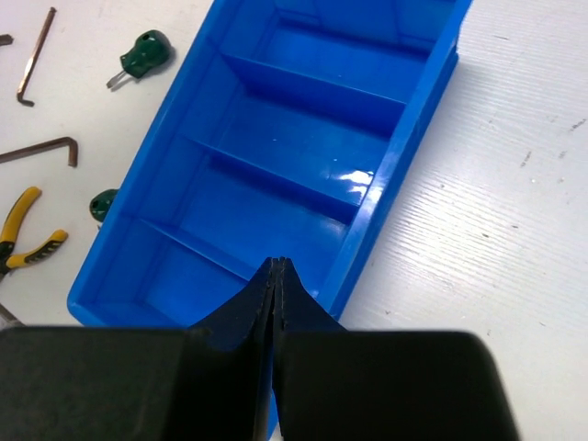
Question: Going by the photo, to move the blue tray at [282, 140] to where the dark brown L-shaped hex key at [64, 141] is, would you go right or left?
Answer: Left

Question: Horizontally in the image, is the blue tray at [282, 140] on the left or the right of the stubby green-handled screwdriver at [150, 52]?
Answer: Right

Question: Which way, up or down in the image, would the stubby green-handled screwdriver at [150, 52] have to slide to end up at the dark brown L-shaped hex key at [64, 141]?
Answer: Down

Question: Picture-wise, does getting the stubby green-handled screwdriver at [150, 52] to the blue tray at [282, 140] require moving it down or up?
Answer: Down

